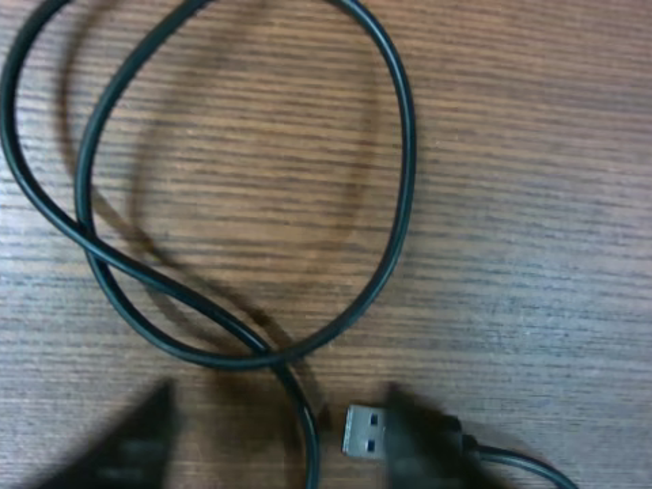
Along the viewing direction, how far away is the point at [480, 166] (millimeters)? Roughly is fine.
Answer:
approx. 120 millimeters
Along the viewing direction, how far away is the point at [514, 160] (millimeters)? Roughly is fine.
Answer:
approx. 122 millimeters
Along the viewing direction, how far away is the point at [144, 245] (millimeters)? Roughly is fine.
Answer:
approx. 103 millimeters
Along the viewing direction, how far away is the point at [44, 340] (millimeters)? Roughly is fine.
Answer:
approx. 99 millimeters
Along the viewing direction, how far away is the point at [402, 23] (millimeters)? Roughly is fine.
Answer:
approx. 114 millimeters
Along the viewing direction, how far away is the point at [204, 281] (millimeters)? Roughly is fine.
Answer:
approx. 106 millimeters
Range to the point at [443, 463] (millimeters)? Roughly is fine.
Answer:
approx. 62 millimeters
How far from the point at [443, 463] is the point at [480, 166] (millimeters)? Roughly is fine.
Answer:
approx. 81 millimeters
